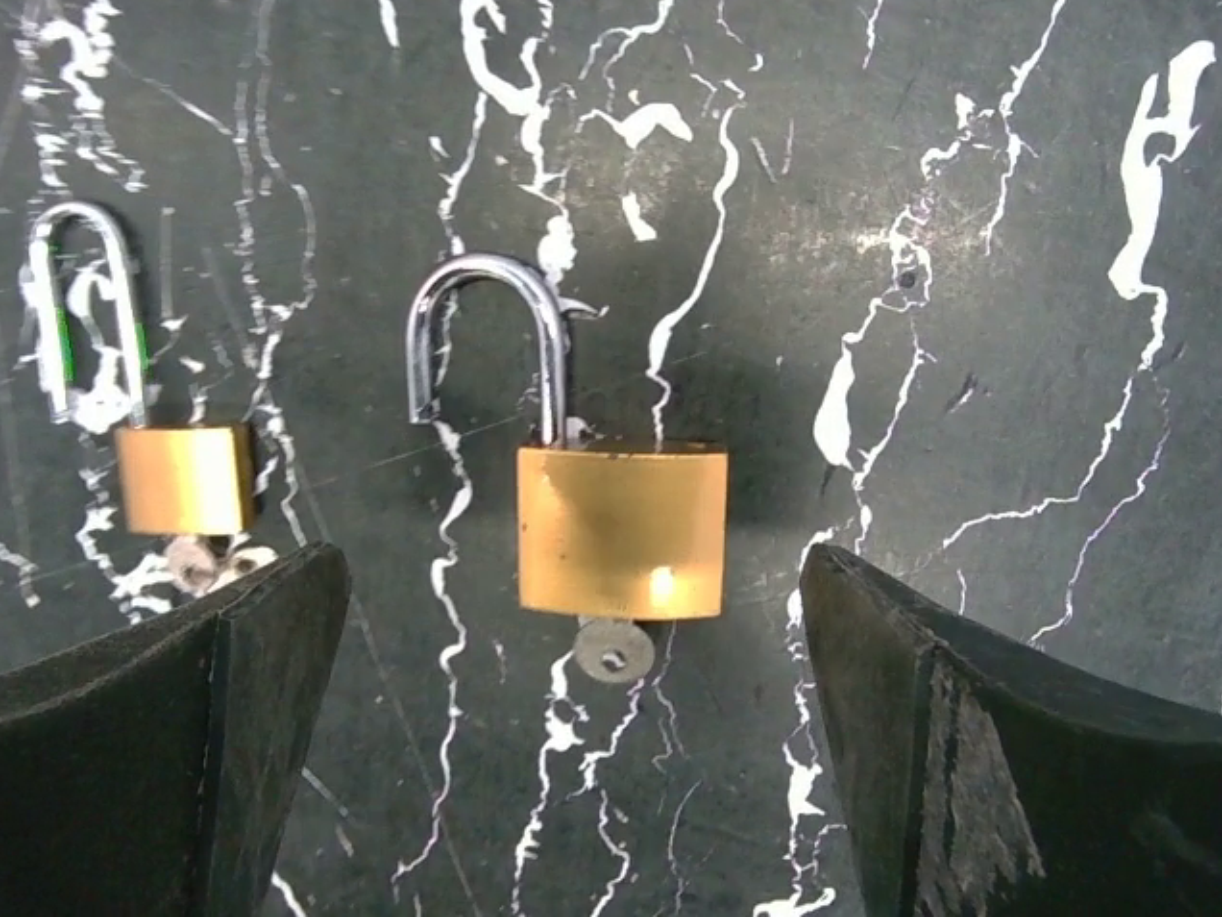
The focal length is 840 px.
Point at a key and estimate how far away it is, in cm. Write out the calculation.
Pixel: (615, 648)
Endpoints: (573, 651), (654, 651)
Apparent span = 654 - 573 = 81 px
Real span: about 2.0 cm
Depth = focal length * real span / apparent span = 840 * 2.0 / 81 = 20.7 cm
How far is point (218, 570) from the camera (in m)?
0.21
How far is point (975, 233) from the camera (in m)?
0.18
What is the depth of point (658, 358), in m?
0.20
